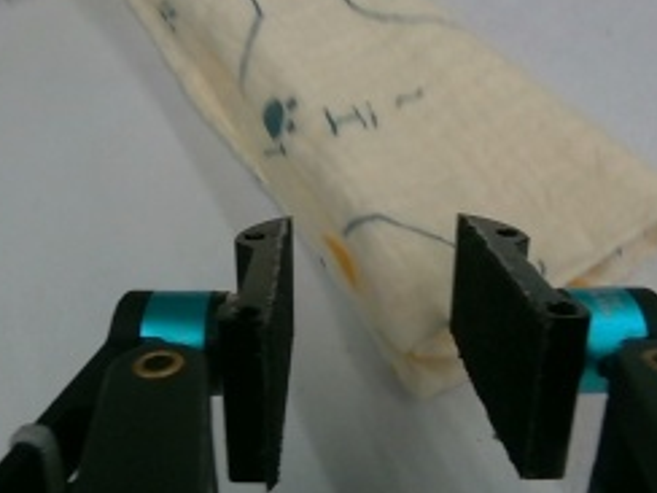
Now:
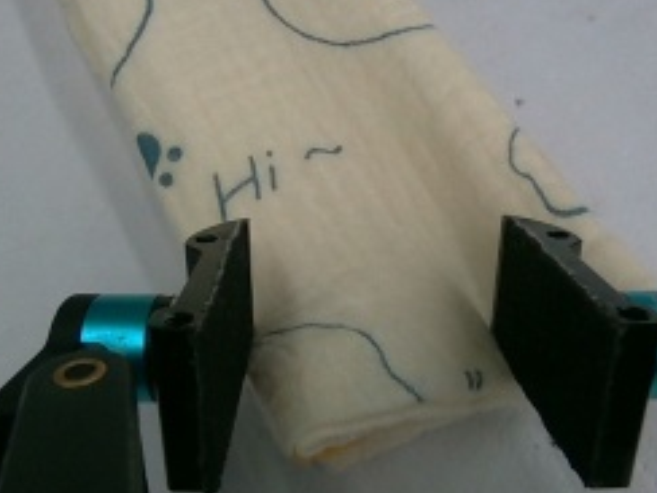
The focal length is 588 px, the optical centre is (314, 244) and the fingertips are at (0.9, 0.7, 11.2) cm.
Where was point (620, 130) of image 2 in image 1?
[642, 120]
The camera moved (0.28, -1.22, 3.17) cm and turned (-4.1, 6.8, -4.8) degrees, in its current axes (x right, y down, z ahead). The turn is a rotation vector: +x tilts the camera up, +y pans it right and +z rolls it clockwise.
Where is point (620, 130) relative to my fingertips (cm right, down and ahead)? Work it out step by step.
Match in image 1: (642, 120)
Lens distortion: small
Corrected for the turn = (642, 120) rotated by (4.1, -6.8, 4.8) degrees = (570, 108)
Disparity in x = 570 - 620 = -50 px
Pixels from centre = 570 - 314 = 256 px
Depth = (focal length * move right - pixels from centre * move ahead) / disparity = (588 * 0.28 - 256 * 3.17) / (-50) = (164.64 - 811.52) / (-50) = -646.88 / (-50) = 12.9 cm
Right of the camera = (x - centre x) * depth / focal length = (620 - 314) * 12.9 / 588 = 6.7 cm
Down from the camera = (y - centre y) * depth / focal length = (130 - 244) * 12.9 / 588 = -2.5 cm
From the fingertips = (right, down, depth) - fingertips = (6.7, -2.5, 12.9) - (0.9, 0.7, 11.2) = (5.8, -3.2, 1.7) cm
Between the fingers? no
